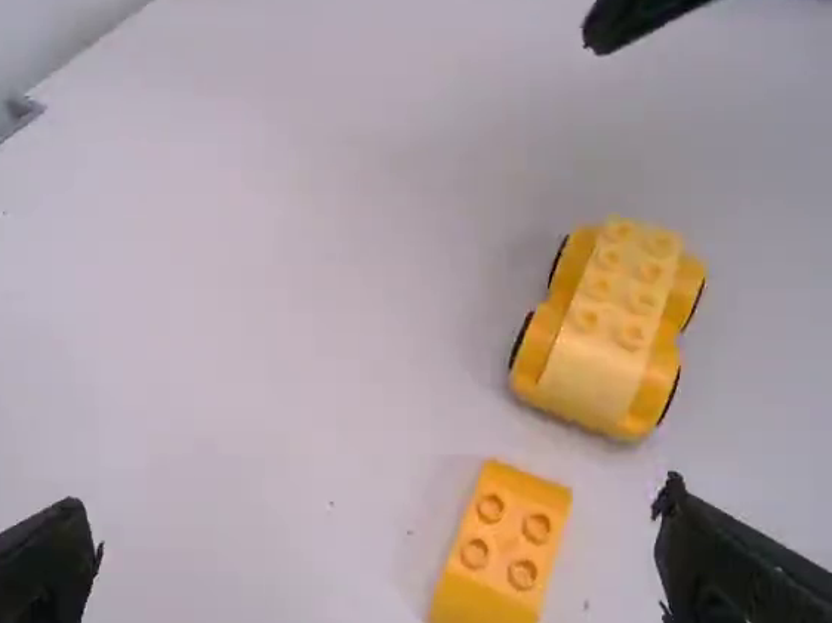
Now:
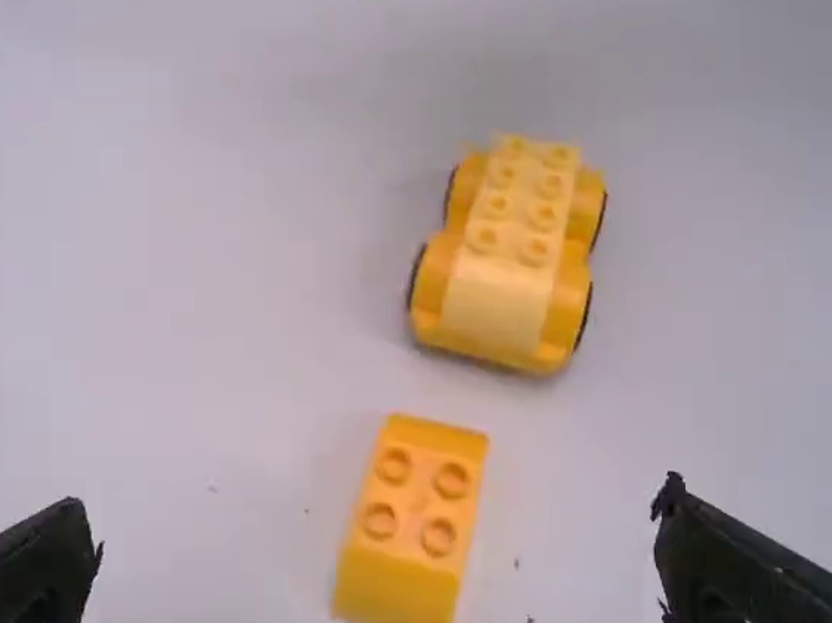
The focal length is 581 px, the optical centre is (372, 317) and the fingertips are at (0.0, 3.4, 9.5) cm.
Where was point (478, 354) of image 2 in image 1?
[571, 418]
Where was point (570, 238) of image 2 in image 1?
[665, 322]
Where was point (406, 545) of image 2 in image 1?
[495, 577]
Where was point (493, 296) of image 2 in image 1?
[590, 371]
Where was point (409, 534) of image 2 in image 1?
[498, 568]
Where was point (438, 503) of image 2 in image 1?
[525, 545]
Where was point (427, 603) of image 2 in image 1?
out of view
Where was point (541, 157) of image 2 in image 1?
[645, 246]
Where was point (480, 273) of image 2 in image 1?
[579, 348]
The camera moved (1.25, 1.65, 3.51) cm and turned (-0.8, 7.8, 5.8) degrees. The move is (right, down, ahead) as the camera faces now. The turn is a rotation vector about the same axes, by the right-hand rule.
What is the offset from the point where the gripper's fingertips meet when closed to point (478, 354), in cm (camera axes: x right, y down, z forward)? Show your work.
In image 1: (571, 418)
Lens distortion: small
With the camera's turn undone = (571, 418) rotated by (0.8, -7.8, -5.8) degrees = (494, 390)
Disparity in y = 390 - 354 = 36 px
Pixels from centre = 390 - 317 = 73 px
Depth = (focal length × move down - pixels from centre × move ahead) / disparity = (581 × 1.65 - 73 × 3.51) / 36 = (958.65 - 256.23) / 36 = 702.42 / 36 = 19.5 cm
Right of the camera = (x - centre x) × depth / focal length = (478 - 372) × 19.5 / 581 = 3.6 cm
Down from the camera = (y - centre y) × depth / focal length = (354 - 317) × 19.5 / 581 = 1.2 cm
Offset = (right, down, depth) - fingertips = (3.6, 1.2, 19.5) - (0.0, 3.4, 9.5) = (3.6, -2.2, 10.0) cm
Would closing now pinch that exact spot? no
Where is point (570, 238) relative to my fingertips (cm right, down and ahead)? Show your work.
In image 1: (665, 322)
Lens distortion: small
With the camera's turn undone = (665, 322) rotated by (0.8, -7.8, -5.8) degrees = (570, 290)
Disparity in y = 290 - 238 = 52 px
Pixels from centre = 290 - 317 = -27 px
Depth = (focal length × move down - pixels from centre × move ahead) / disparity = (581 × 1.65 - (-27) × 3.51) / 52 = (958.65 - (-94.77)) / 52 = 1053.42 / 52 = 20.3 cm
Right of the camera = (x - centre x) × depth / focal length = (570 - 372) × 20.3 / 581 = 6.9 cm
Down from the camera = (y - centre y) × depth / focal length = (238 - 317) × 20.3 / 581 = -2.8 cm
Offset = (right, down, depth) - fingertips = (6.9, -2.8, 20.3) - (0.0, 3.4, 9.5) = (6.9, -6.2, 10.8) cm
Would closing now pinch that exact spot? no
